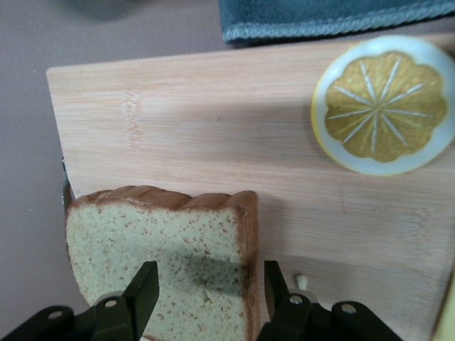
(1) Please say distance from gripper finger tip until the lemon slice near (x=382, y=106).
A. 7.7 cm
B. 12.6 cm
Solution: B
